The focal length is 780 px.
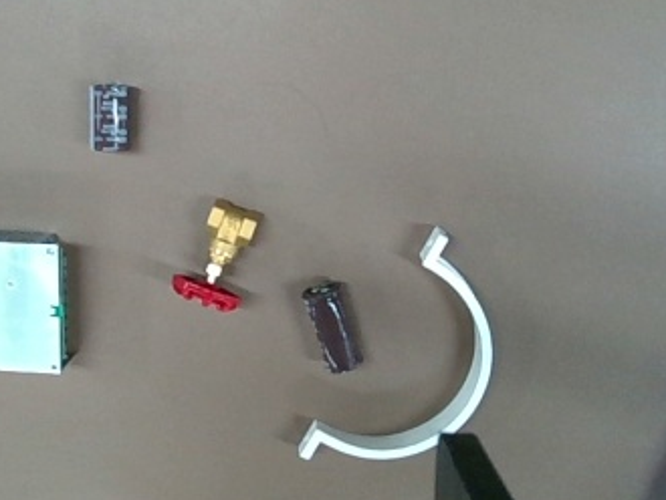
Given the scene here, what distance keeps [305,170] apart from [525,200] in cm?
16.0

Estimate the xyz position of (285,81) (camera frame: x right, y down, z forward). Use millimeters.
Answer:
(-34, -121, 553)

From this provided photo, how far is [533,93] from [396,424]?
0.268 m

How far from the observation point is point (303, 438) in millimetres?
622

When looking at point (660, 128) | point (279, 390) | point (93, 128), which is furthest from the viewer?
point (279, 390)

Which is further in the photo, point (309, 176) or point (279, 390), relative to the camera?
point (279, 390)

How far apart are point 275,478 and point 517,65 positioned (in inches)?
14.30

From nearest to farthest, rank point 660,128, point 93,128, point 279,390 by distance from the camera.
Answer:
point 93,128
point 660,128
point 279,390

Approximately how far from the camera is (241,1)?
537 millimetres

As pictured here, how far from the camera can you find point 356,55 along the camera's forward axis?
0.549 metres

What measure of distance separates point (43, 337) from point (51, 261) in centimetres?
5.8

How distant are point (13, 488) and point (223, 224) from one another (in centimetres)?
28.9

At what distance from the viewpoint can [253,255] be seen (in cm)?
58.4

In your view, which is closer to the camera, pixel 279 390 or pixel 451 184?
pixel 451 184

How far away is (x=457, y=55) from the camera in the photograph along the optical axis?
1.807 feet

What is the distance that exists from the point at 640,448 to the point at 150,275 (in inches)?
15.48

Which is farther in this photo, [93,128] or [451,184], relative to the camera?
[451,184]

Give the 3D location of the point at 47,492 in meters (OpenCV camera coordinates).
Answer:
(-0.232, 0.197, 0.631)

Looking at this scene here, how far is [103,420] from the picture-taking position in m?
0.616

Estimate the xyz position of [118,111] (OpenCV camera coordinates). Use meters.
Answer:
(-0.151, -0.097, 0.533)

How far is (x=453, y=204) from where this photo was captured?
0.578m

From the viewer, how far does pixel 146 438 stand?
2.035 ft

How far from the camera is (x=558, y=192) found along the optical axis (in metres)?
0.578
